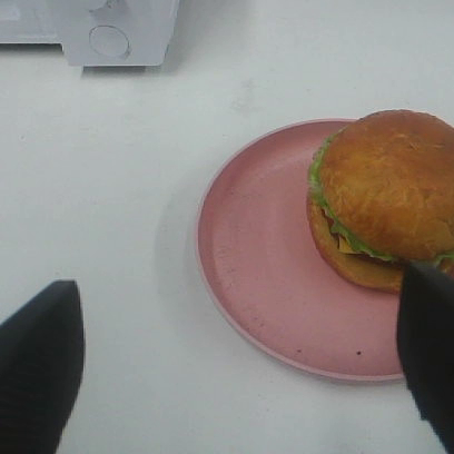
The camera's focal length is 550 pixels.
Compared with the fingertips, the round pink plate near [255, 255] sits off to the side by 0.023 metres to the right.
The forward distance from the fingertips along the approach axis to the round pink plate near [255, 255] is 0.256 metres.
